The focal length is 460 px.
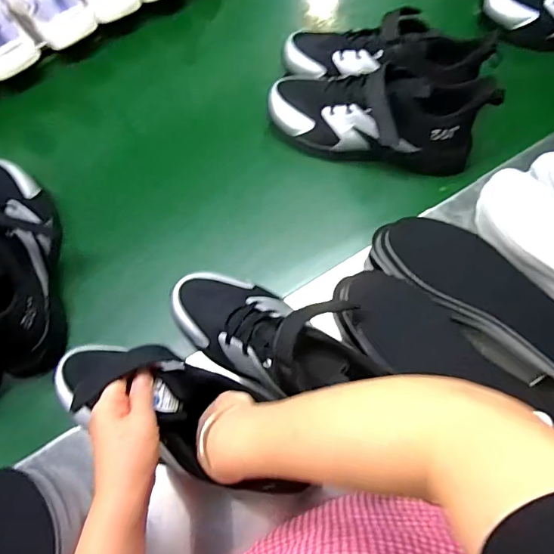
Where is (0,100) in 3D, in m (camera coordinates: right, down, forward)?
(-0.433, -0.277, 0.702)

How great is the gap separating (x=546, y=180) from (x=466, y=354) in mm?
262

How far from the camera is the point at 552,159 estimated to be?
59.4 centimetres

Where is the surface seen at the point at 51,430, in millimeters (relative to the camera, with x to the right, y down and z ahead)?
(-261, 177, 524)

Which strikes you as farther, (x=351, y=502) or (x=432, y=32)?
(x=432, y=32)

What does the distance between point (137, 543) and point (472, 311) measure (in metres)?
0.381

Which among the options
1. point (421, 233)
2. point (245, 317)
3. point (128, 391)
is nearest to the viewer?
point (128, 391)

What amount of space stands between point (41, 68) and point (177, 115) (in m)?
0.229

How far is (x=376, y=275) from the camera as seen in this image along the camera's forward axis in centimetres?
51.4

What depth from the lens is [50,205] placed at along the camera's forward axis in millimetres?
618

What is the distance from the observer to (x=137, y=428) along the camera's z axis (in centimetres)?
36.6

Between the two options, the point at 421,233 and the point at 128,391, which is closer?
the point at 128,391

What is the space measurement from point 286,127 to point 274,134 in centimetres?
2.7

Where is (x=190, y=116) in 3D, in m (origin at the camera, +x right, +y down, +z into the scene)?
(-0.138, -0.257, 0.723)

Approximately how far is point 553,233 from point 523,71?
1.341 ft

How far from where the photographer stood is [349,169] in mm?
654

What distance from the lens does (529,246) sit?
0.542 metres

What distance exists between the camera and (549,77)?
786 millimetres

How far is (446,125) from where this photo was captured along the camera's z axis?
586 mm

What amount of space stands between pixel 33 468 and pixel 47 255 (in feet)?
0.830

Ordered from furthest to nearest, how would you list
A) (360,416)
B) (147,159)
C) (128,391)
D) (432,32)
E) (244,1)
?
(244,1)
(147,159)
(432,32)
(128,391)
(360,416)

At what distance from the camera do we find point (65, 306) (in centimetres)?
57.8

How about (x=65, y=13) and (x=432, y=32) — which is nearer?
(x=432, y=32)
